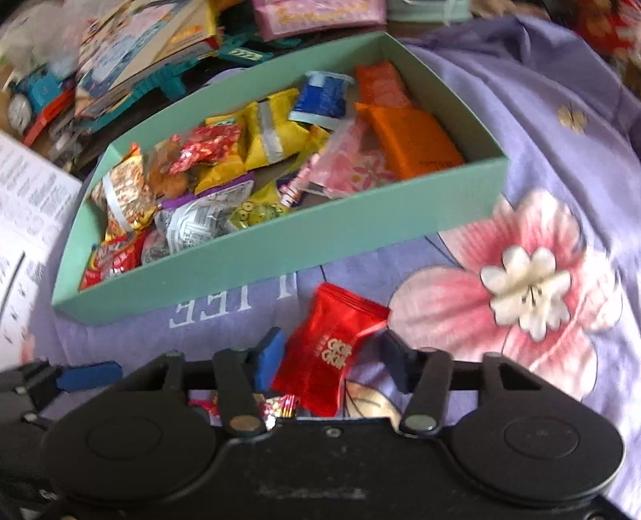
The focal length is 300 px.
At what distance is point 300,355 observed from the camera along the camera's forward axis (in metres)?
0.16

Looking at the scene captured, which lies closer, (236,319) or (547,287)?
(547,287)

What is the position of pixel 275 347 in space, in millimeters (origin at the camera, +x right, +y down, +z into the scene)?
(-24, 36, 123)

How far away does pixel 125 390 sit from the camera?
0.201ft

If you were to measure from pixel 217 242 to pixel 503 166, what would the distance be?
170 millimetres

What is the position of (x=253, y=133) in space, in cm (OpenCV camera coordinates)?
(-7.5, -12.6, 25.9)

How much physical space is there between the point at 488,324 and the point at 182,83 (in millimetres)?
589

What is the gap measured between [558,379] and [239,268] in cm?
21.3

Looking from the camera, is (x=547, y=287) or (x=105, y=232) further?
(x=105, y=232)

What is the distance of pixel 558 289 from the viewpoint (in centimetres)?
15.3

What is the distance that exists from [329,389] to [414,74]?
0.27m

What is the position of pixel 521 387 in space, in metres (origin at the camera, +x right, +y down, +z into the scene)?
(0.054, 0.035, 0.067)

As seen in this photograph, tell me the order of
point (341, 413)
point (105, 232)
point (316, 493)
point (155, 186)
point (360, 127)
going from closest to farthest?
point (316, 493), point (341, 413), point (360, 127), point (155, 186), point (105, 232)

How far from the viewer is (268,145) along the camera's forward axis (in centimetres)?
25.0

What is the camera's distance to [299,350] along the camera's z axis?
6.42 inches

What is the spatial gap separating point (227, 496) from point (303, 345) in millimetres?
128

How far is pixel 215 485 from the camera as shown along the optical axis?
38 millimetres

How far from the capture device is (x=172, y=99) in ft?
1.41

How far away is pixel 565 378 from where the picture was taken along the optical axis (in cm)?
12.7

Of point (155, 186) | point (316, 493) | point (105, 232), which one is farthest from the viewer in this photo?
point (105, 232)

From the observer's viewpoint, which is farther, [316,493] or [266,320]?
[266,320]

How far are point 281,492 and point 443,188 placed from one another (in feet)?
0.52

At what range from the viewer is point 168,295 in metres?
0.20
